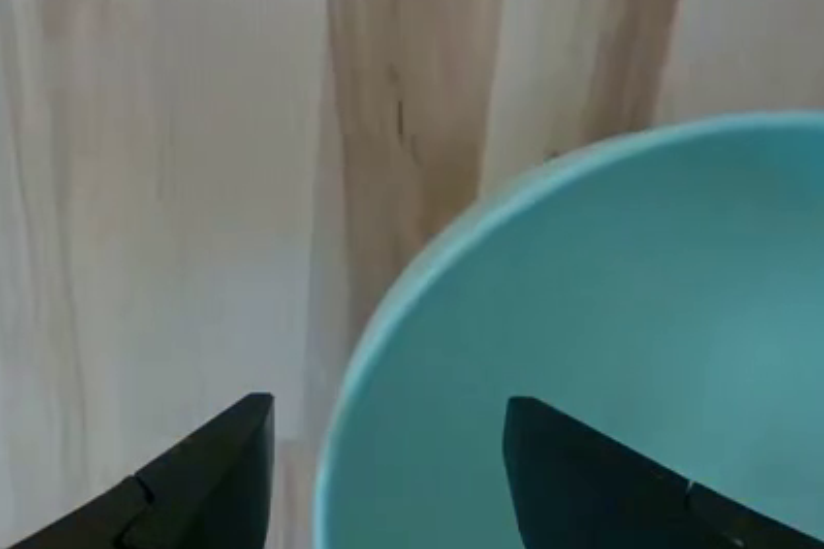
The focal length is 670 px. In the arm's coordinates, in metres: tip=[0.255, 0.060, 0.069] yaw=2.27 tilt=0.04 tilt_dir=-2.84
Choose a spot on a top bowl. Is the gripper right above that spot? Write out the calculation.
Top bowl: at (719, 285)
Where the gripper would land: (373, 290)
Gap right in the picture ≈ 0.093 m
Gap up in the picture ≈ 0.004 m
Picture right, in the arm's axes = (cos(yaw), sin(yaw)) = (cos(2.27), sin(2.27)) = (-0.644, 0.765)
Picture up, in the arm's axes = (-sin(yaw), cos(yaw)) = (-0.765, -0.644)
Move = gap right * picture right + gap up * picture up = 0.093 * (-0.644, 0.765) + 0.004 * (-0.765, -0.644) = (-0.063, 0.069) m
Goal = tip + move = (0.255, 0.060) + (-0.063, 0.069) = (0.192, 0.129) m
Distance to move = sqrt((-0.063)^2 + 0.069^2) = 0.093 m
Lined up (within 0.02 m)? 0.093 >= 0.02, so no
